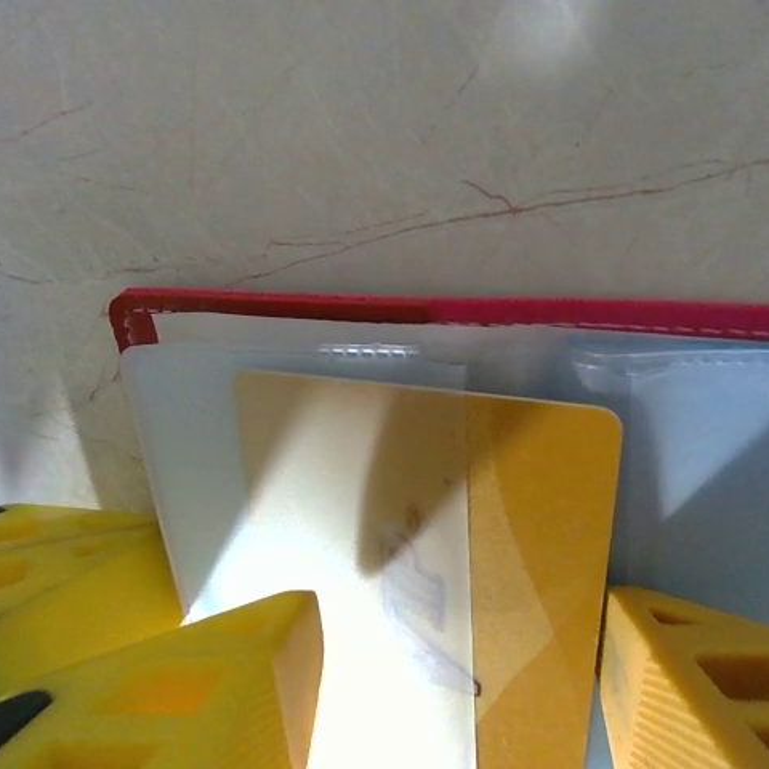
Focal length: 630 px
Prompt: How far ahead of your fingertips is the open card holder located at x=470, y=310, counting only the way the gripper faces?
Response: About 1.5 cm

Prompt: Is the gold card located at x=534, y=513 inside 1 cm of the manipulator's finger tips? (yes/no)
Response: No

Prompt: What would it take, sideways and vertically, for the arm to point at the open card holder?
Response: 0.2 cm to the right; 4.3 cm up

